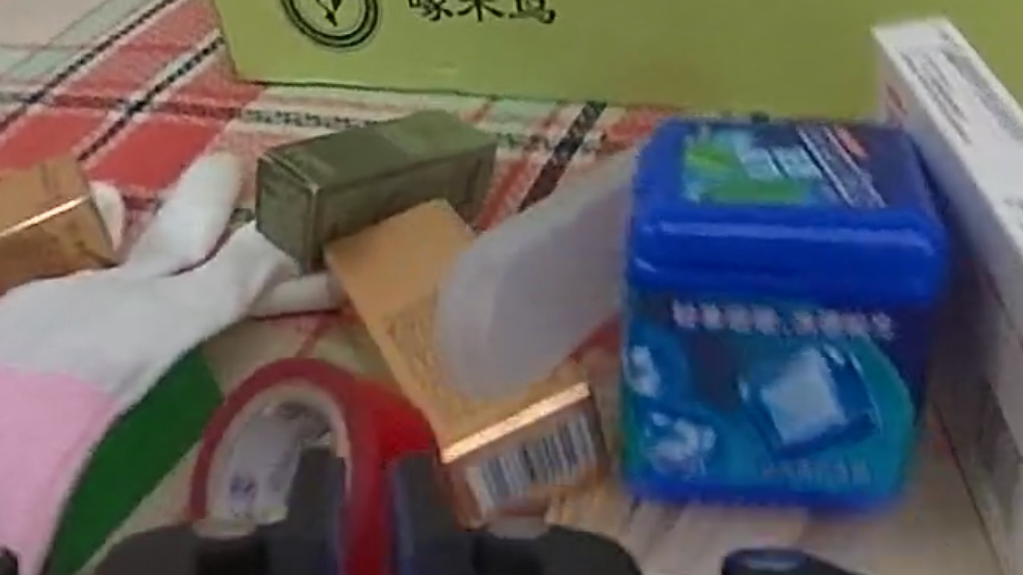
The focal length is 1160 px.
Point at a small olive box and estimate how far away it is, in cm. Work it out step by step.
Position in the image: (324, 188)
Opposite edges: (256, 218), (494, 151)
Span in the image = sqrt((494 - 256)^2 + (218 - 151)^2) = 247 px
Physical span ≈ 6.2 cm
Distance = focal length * physical span / span in the image = 1160 * 6.2 / 247 = 29.1 cm
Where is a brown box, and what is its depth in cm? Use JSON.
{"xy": [523, 448], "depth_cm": 19.9}
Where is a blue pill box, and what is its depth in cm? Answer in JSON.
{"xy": [790, 250], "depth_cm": 17.4}
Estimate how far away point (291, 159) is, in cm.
28.3
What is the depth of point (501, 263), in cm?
19.6
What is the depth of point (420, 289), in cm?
24.4
